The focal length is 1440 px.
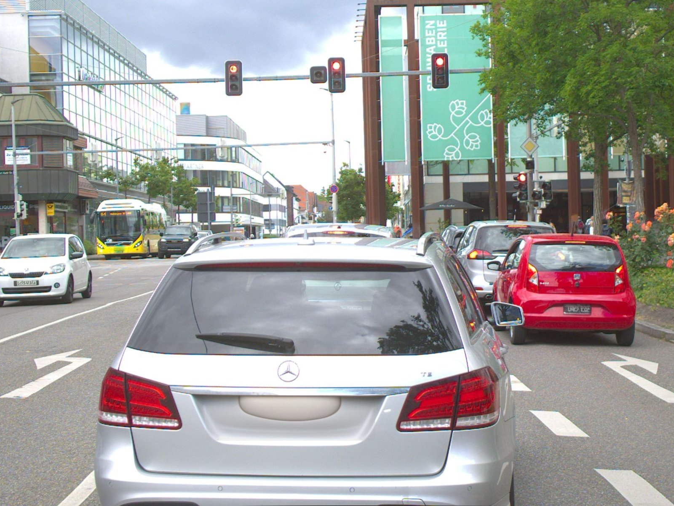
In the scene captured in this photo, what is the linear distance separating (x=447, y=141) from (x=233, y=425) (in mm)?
67791

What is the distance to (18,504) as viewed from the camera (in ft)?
26.2

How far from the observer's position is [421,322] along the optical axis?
5624mm

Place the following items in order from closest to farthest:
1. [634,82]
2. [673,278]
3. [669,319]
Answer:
[669,319]
[673,278]
[634,82]

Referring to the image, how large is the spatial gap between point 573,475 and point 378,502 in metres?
3.58

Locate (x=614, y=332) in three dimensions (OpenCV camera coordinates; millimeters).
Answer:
(3611, 1024, 18748)

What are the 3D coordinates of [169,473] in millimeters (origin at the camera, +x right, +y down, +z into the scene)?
(-666, 870, 5753)

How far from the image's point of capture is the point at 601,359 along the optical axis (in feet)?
55.8

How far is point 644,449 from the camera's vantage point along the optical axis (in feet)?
33.1

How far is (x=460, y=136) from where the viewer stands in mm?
72940

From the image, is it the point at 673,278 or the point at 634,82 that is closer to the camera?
the point at 673,278

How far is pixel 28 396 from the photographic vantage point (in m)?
12.9

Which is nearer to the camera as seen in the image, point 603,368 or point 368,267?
point 368,267

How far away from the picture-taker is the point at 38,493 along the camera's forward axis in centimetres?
835

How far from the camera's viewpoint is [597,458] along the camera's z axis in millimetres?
9617

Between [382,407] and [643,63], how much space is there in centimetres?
2466

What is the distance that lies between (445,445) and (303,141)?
68122 mm

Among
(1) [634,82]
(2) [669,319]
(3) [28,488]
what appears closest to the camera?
(3) [28,488]

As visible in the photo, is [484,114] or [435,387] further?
[484,114]

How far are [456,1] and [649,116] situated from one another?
38.9m

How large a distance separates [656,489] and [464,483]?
133 inches

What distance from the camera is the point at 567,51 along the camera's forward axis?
31.0 metres

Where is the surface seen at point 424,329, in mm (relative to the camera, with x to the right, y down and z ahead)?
(345, 298, 5691)
